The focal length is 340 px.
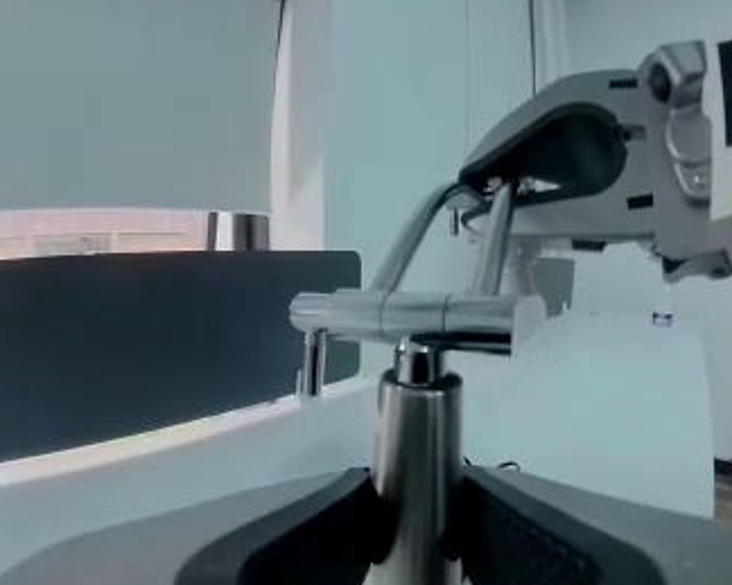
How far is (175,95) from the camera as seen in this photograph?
61.2 centimetres

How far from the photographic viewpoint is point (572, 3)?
4.132ft

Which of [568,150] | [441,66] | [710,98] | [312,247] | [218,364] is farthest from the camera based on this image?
[441,66]

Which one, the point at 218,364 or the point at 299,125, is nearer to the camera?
the point at 218,364

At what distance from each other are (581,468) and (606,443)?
0.09 metres

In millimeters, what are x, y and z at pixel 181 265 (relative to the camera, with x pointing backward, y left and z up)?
(-440, 246, 37)

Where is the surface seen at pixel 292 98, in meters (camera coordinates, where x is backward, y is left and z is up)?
(-0.713, 0.172, 0.430)

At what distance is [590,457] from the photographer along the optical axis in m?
0.36

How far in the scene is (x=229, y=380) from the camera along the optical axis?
49.2cm

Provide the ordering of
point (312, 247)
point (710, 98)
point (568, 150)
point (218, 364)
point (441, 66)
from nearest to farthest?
point (710, 98), point (568, 150), point (218, 364), point (312, 247), point (441, 66)

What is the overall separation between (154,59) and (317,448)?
0.77 m

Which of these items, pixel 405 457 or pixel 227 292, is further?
pixel 227 292

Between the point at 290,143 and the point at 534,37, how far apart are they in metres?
1.38

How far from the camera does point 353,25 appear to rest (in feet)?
2.14

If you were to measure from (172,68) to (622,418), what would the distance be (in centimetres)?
106.5

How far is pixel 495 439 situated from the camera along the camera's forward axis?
0.44 metres

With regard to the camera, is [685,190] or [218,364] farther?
[218,364]

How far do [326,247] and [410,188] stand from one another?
0.945ft

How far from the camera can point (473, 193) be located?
0.19 meters

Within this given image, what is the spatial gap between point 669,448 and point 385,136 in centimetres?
80.3

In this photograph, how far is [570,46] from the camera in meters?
1.31

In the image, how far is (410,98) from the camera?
0.78 meters

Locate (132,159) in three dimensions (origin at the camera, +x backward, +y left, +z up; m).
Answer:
(-0.579, 0.445, 0.249)
